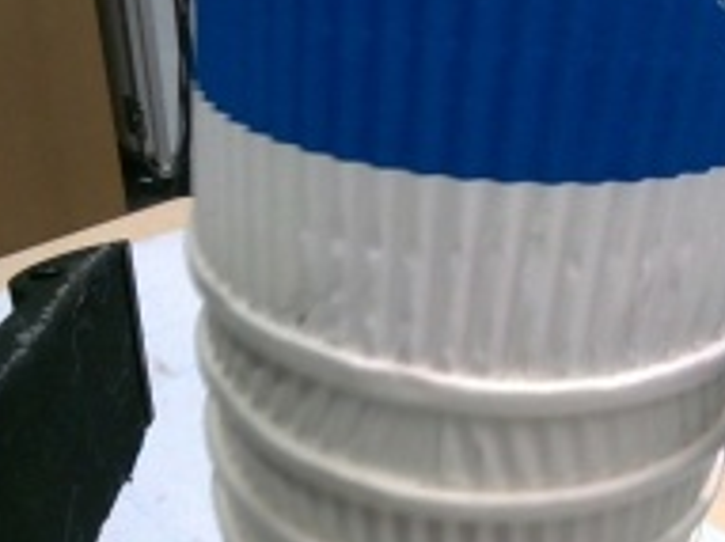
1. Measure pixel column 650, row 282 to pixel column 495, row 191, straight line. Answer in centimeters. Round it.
2
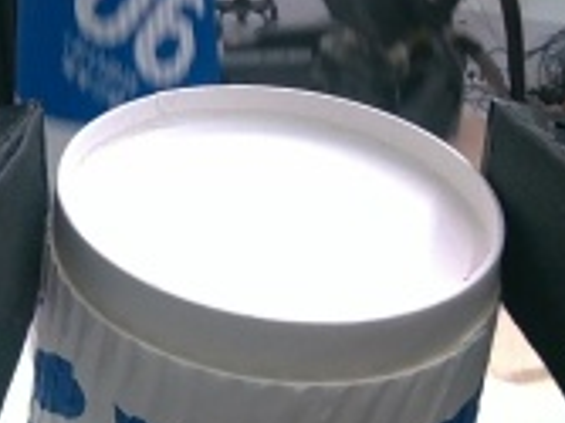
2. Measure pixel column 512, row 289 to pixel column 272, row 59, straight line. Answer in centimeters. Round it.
23
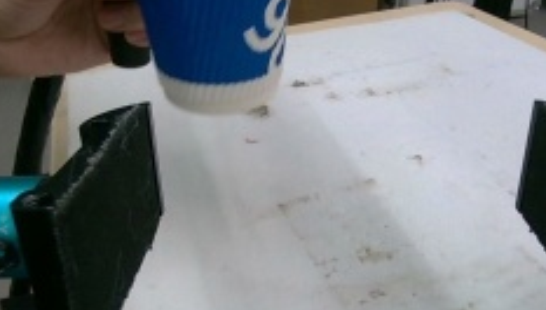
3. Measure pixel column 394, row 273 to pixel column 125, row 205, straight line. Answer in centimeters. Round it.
23
